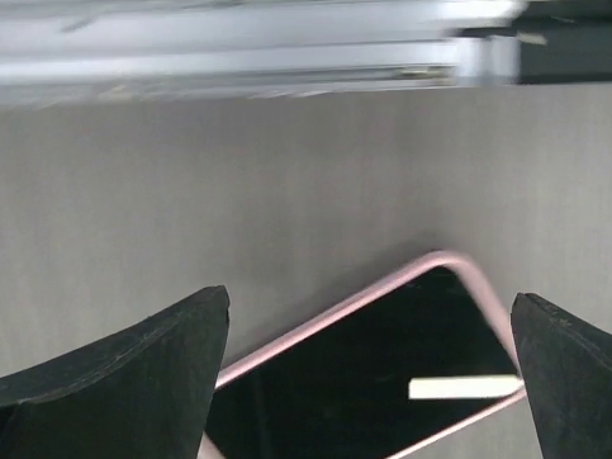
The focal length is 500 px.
Prompt: Give the distance from the end effector fingertips to the phone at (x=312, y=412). Give it in m. Round it.
Response: 0.10 meters

